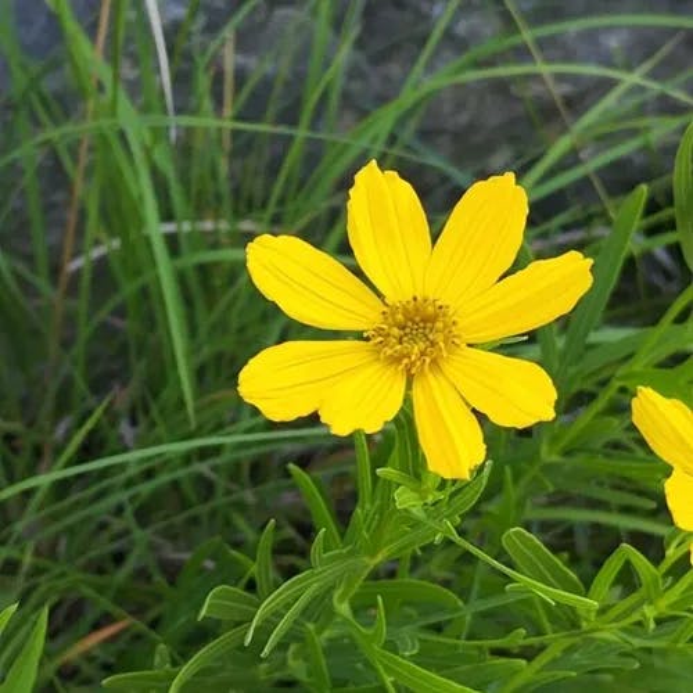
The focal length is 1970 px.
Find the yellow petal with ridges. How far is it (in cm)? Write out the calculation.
Pixel: (301, 374)
Endpoints: (241, 395), (373, 349)
Span in pixels = √((373 - 241)² + (395 - 349)²) = 140 px
Real span ≈ 1.8 cm
Depth = focal length · real span / span in pixels = 1970 · 1.8 / 140 = 25.3 cm
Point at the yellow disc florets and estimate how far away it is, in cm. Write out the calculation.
Pixel: (415, 333)
Endpoints: (372, 343), (456, 325)
Span in pixels = √((456 - 372)² + (343 - 325)²) = 86 px
Real span ≈ 1.2 cm
Depth = focal length · real span / span in pixels = 1970 · 1.2 / 86 = 27.5 cm
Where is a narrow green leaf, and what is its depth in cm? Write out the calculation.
Pixel: (162, 265)
Endpoints: (132, 118), (193, 426)
Span in pixels = √((193 - 132)² + (426 - 118)²) = 314 px
Real span ≈ 5.2 cm
Depth = focal length · real span / span in pixels = 1970 · 5.2 / 314 = 32.6 cm
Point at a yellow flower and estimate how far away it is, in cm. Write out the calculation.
Pixel: (413, 319)
Endpoints: (247, 363), (591, 283)
Span in pixels = √((591 - 247)² + (363 - 283)²) = 353 px
Real span ≈ 4.7 cm
Depth = focal length · real span / span in pixels = 1970 · 4.7 / 353 = 26.2 cm
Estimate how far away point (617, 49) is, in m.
0.43
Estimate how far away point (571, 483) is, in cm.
33.0
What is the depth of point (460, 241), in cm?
26.2
